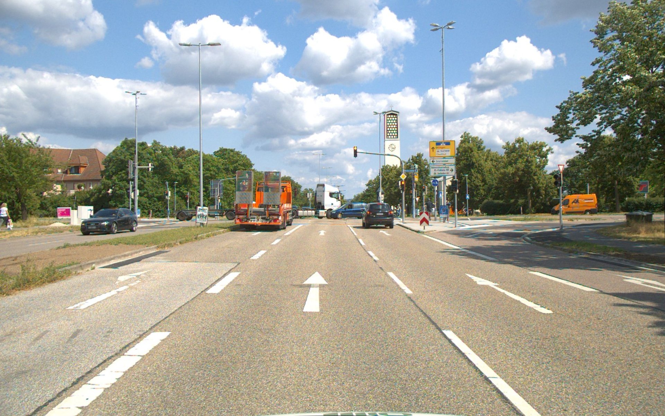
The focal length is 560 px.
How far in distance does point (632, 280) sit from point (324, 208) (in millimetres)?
52903

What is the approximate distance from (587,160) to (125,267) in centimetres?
2117

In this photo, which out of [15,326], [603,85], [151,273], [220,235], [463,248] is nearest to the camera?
[15,326]

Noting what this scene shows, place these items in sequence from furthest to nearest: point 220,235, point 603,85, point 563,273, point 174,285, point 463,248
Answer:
point 220,235
point 603,85
point 463,248
point 563,273
point 174,285

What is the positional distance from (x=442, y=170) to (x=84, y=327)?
3755cm

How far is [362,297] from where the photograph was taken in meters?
9.39

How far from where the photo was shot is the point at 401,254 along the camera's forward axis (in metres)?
17.6

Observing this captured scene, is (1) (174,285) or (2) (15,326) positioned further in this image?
(1) (174,285)

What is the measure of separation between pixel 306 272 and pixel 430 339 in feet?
21.3

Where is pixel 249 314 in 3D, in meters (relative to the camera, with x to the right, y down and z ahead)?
(-1.25, 1.48, 7.90)

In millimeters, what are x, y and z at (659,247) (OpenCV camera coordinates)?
(10831, 1372, 18852)

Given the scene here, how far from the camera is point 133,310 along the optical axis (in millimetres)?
8085

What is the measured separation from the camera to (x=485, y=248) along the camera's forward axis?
66.9 ft

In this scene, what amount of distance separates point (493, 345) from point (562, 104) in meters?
22.3

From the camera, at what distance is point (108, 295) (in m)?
9.33

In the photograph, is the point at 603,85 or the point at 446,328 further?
the point at 603,85

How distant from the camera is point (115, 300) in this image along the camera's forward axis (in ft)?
29.6

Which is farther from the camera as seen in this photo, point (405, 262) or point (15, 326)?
point (405, 262)

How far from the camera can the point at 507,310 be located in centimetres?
832

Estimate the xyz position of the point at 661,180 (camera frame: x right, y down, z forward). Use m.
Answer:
(15.08, -1.09, 26.07)

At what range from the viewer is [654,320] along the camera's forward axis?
7.78 metres

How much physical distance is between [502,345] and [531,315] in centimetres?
191

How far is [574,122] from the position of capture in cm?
2608
